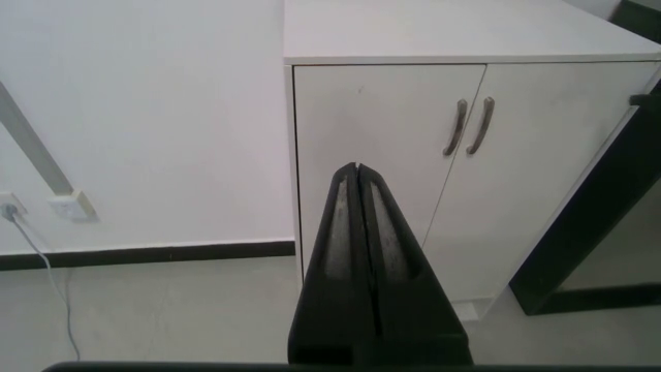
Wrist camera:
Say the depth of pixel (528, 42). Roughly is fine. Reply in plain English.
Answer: It's about 43 centimeters away.
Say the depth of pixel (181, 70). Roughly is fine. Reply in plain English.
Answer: It's about 64 centimeters away.
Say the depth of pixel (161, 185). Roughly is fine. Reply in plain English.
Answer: It's about 82 centimeters away.
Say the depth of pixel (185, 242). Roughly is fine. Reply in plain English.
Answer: It's about 98 centimeters away.
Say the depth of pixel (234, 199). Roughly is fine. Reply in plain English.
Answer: It's about 88 centimeters away.
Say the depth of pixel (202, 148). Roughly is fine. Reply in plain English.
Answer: It's about 76 centimeters away.
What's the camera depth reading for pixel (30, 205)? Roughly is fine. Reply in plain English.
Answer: Somewhere near 83 centimeters.
